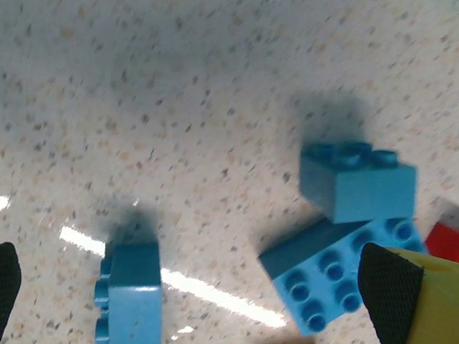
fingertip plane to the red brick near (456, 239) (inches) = 2.1
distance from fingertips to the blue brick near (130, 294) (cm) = 4.5
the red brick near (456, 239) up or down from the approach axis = down
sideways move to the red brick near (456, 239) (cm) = right: 11.9
